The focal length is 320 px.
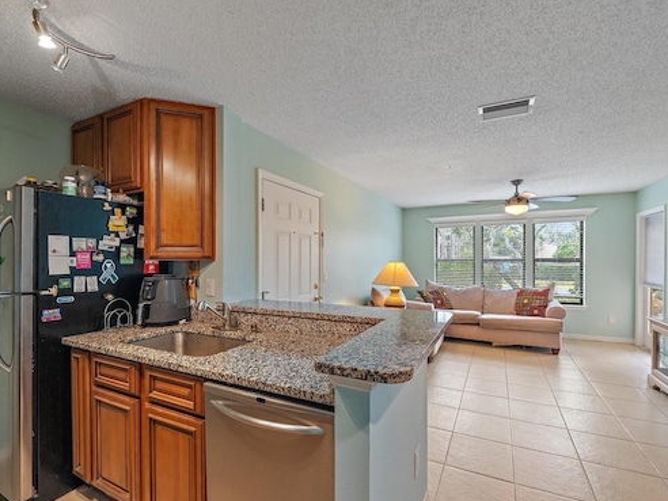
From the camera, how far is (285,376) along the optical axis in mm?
1261

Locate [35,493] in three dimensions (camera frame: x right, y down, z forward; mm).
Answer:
(-1539, 1271, 1843)

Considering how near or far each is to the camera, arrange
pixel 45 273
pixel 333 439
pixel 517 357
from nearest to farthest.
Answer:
1. pixel 333 439
2. pixel 45 273
3. pixel 517 357

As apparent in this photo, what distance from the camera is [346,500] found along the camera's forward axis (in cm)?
102

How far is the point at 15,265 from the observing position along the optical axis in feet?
5.93

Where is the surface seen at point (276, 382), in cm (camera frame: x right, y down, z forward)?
(-20, 48, 120)

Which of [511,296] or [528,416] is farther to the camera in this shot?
[511,296]

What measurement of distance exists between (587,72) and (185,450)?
2745 mm

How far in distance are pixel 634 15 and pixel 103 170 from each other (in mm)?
3092

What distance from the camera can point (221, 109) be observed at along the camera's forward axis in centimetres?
231

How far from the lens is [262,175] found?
269 cm

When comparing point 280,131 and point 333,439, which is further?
point 280,131

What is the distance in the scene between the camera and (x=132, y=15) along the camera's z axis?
1.46 meters

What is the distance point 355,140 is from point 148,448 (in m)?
2.46

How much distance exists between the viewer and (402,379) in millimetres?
909

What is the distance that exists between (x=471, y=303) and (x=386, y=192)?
2.29m

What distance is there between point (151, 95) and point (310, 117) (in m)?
1.01

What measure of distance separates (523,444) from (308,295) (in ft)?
7.03

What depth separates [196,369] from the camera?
141cm

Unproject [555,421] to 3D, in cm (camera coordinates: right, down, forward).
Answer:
(178, 136, 240)

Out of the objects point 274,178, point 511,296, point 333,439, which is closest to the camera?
point 333,439

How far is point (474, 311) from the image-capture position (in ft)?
16.0

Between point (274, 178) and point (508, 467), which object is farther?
point (274, 178)
